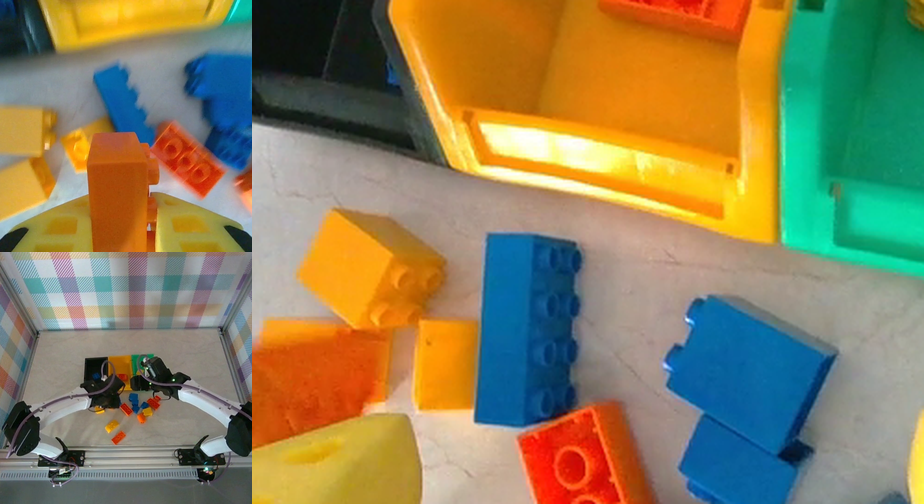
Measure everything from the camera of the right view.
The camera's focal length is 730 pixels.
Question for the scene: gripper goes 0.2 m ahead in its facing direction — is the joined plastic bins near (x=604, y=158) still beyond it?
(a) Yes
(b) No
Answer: b
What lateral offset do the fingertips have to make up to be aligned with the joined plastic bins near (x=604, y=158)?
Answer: 16 mm to the left
